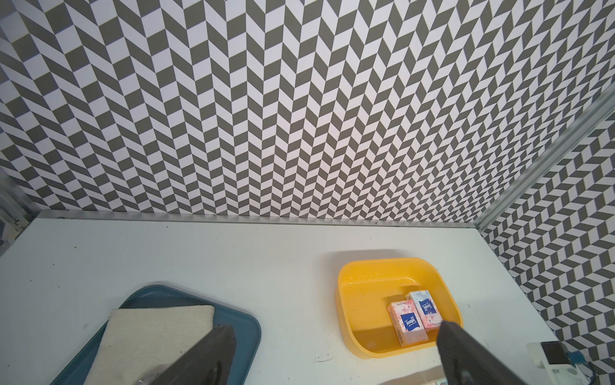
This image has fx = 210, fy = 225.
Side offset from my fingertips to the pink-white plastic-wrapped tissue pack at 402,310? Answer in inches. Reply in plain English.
Seen from the wrist camera, the pink-white plastic-wrapped tissue pack at 402,310 is offset from the fingertips by 6.5 inches to the right.
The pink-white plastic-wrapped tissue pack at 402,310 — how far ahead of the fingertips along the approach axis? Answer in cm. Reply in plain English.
Only counting the approach direction, the pink-white plastic-wrapped tissue pack at 402,310 is forward of the fingertip plane by 23.0 centimetres.
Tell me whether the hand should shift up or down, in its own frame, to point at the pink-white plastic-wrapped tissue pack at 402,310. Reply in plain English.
In the gripper's own frame, the vertical direction toward the pink-white plastic-wrapped tissue pack at 402,310 is down.
